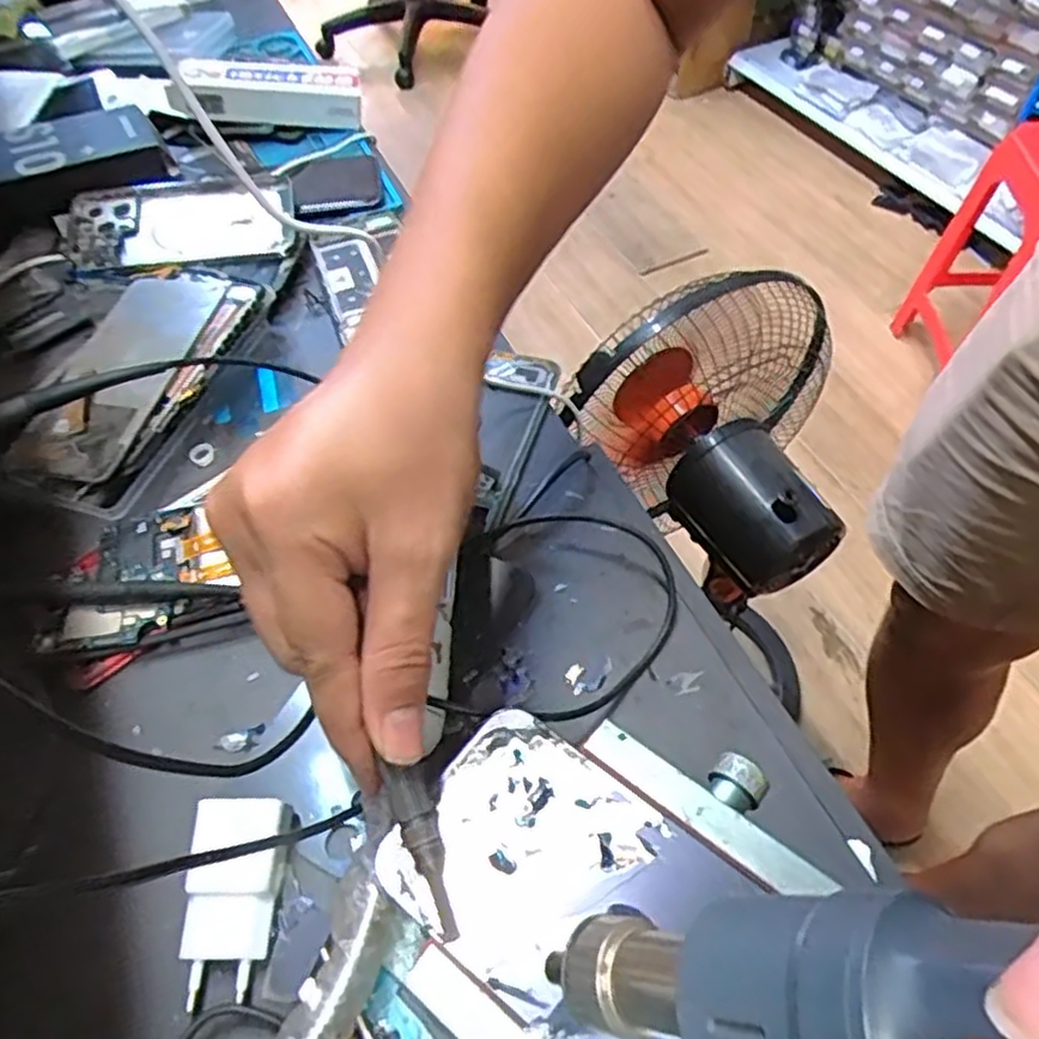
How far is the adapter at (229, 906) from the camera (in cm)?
30.7
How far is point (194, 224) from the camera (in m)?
0.585
